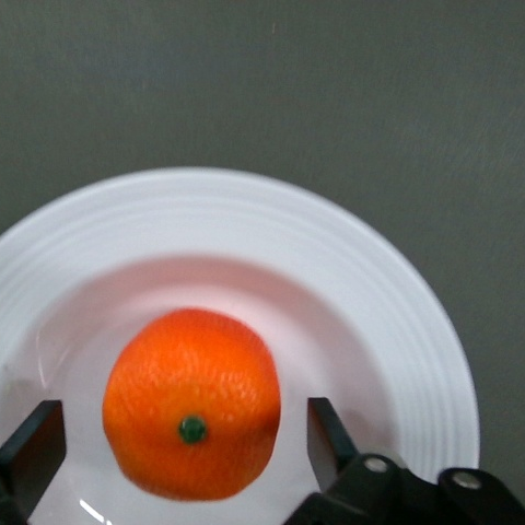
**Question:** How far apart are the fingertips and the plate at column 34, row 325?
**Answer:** Approximately 72 mm

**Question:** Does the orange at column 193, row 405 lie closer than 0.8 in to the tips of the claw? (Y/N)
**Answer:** N

